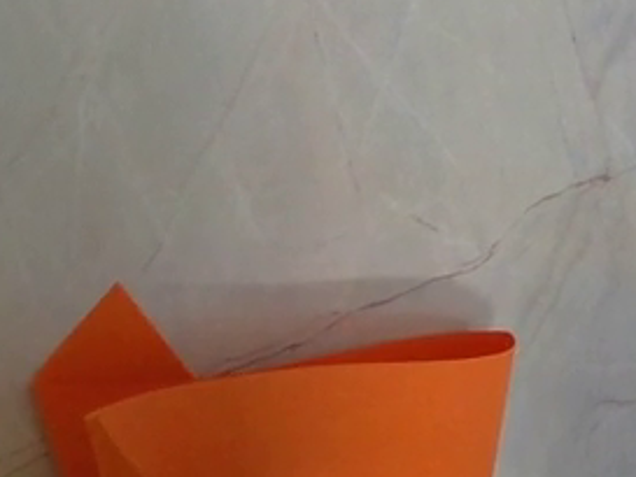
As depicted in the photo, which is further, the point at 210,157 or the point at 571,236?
the point at 571,236

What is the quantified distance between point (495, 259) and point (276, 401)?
5.3 centimetres

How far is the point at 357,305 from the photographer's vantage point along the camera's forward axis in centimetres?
12.5

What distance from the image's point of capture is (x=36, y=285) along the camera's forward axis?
0.09 m

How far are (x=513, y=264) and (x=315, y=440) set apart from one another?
0.174 feet

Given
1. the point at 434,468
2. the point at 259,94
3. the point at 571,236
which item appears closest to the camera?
the point at 259,94

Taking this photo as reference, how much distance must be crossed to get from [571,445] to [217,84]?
11.2 cm

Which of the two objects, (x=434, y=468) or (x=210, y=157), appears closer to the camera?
(x=210, y=157)

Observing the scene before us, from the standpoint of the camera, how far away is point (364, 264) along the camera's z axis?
124 millimetres

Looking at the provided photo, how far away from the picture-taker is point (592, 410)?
18.1cm

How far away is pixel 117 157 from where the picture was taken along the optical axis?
0.304 feet

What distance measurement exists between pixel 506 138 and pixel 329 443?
57 millimetres

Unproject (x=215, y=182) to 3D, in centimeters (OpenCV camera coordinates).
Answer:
(-1.2, -0.6, 10.3)

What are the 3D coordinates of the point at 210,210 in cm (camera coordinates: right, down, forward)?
(-1.2, -0.3, 10.3)

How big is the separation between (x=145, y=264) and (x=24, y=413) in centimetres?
2.0

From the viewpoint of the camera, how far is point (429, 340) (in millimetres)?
137

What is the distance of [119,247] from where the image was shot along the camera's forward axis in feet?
0.31

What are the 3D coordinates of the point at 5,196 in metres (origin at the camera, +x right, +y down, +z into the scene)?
(-0.030, -0.004, 0.084)

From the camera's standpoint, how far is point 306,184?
0.11 metres

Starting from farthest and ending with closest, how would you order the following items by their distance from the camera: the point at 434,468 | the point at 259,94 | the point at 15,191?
1. the point at 434,468
2. the point at 259,94
3. the point at 15,191

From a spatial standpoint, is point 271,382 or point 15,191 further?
point 271,382

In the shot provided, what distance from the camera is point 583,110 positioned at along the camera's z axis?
16.0cm

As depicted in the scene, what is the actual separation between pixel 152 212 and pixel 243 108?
0.055 feet
